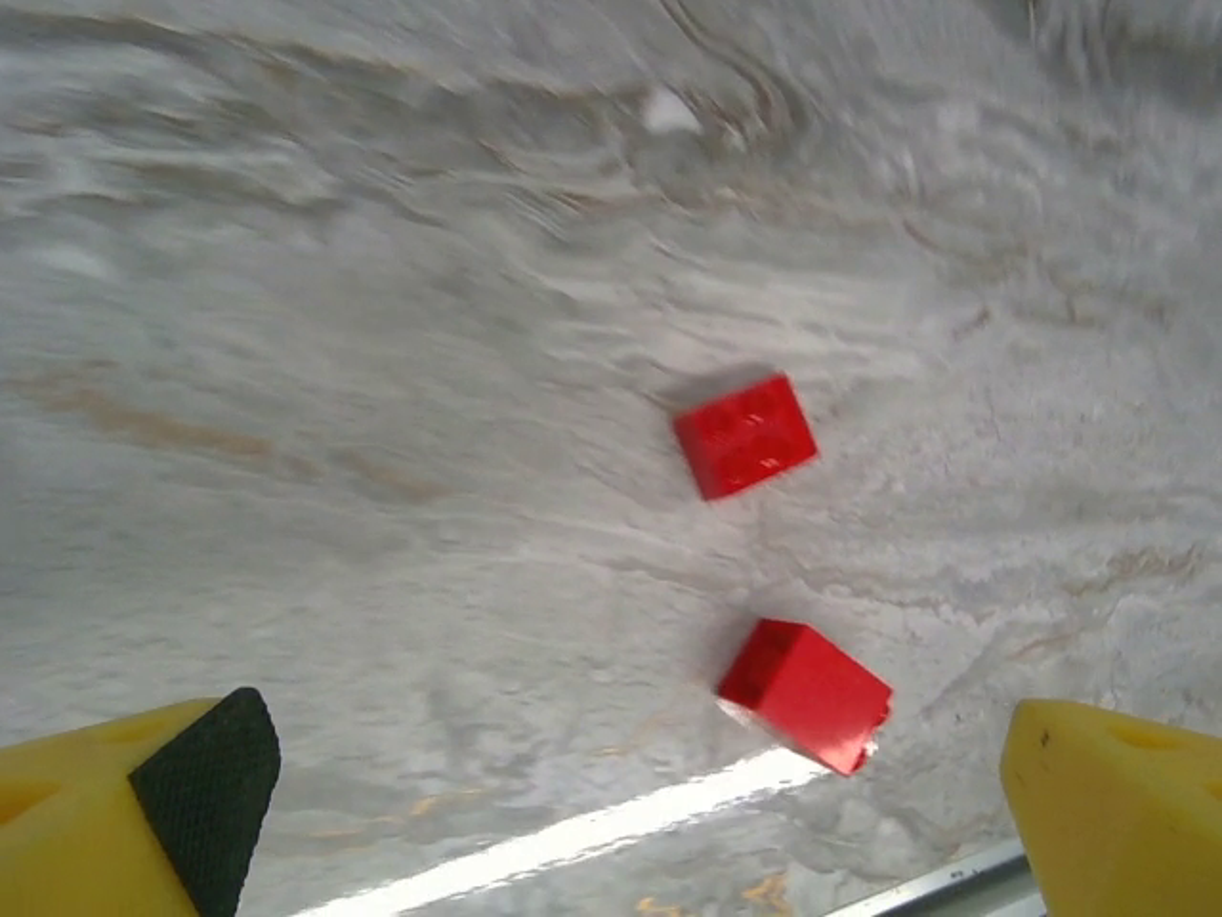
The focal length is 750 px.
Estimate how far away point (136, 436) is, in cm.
21.6
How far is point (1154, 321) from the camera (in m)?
0.333
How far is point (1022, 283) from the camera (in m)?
0.315
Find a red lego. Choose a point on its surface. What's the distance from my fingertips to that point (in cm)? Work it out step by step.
Where the fingertips would meet: pixel (630, 741), depth ≈ 9.3 cm
Red lego: pixel (791, 677), depth ≈ 22.9 cm
Ahead = object depth − fingertip depth = 22.9 − 9.3 = 13.6 cm
Right of the fingertips ≈ 5.1 cm
Down from the fingertips ≈ 3.2 cm
Straight-line distance = √(ahead² + right² + down²) = √(13.6² + 5.1² + 3.2²) = 14.9 cm
